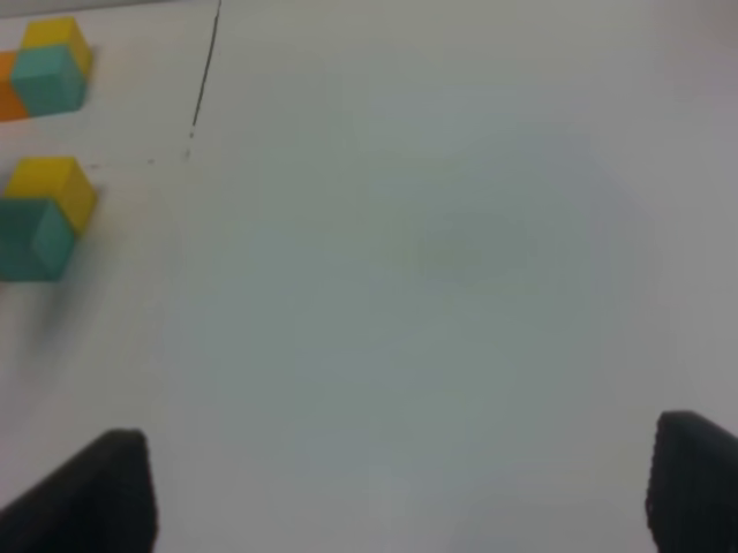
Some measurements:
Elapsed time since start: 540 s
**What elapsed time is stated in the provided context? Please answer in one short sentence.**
The stated elapsed time is 540 s.

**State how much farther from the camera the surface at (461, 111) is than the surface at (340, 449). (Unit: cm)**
Approximately 16.1 centimetres.

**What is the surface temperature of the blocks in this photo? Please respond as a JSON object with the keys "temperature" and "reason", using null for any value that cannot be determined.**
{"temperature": null, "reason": "The temperature cannot be determined from a photo."}

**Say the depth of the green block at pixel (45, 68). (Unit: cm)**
Approximately 52.2 centimetres.

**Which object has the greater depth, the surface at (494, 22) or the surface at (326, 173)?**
The surface at (494, 22).

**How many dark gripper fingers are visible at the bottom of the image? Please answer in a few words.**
Two gripper fingers.

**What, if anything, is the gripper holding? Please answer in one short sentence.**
The gripper is not holding anything.

